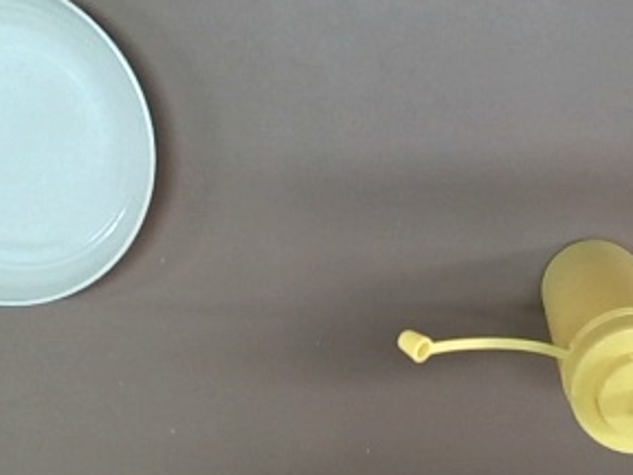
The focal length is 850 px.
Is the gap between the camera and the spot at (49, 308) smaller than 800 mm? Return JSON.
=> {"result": true}
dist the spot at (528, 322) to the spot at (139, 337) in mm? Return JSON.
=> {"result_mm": 253}
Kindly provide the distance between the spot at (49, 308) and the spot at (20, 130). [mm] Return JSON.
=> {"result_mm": 116}
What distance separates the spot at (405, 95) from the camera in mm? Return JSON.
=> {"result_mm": 508}
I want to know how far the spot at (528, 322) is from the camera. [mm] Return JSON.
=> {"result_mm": 525}
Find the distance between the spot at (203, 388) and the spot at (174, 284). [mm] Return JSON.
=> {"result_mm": 72}
